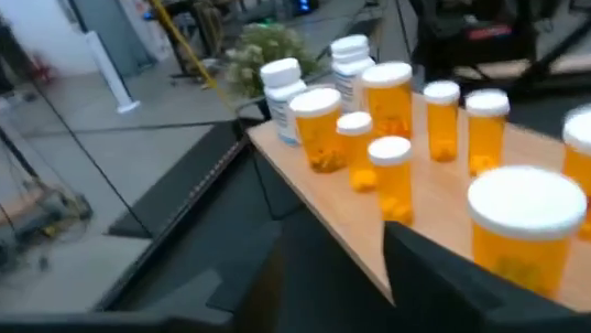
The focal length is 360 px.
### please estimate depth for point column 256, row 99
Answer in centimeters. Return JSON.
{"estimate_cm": 69}

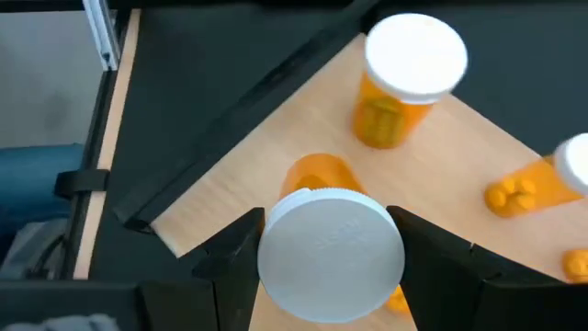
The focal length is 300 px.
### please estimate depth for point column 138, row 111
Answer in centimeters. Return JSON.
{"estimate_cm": 37}

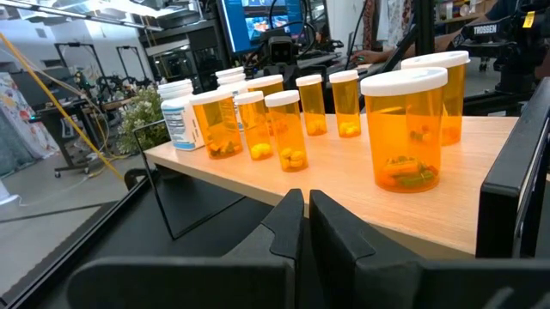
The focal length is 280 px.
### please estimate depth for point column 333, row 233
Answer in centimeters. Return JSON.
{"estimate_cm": 7}

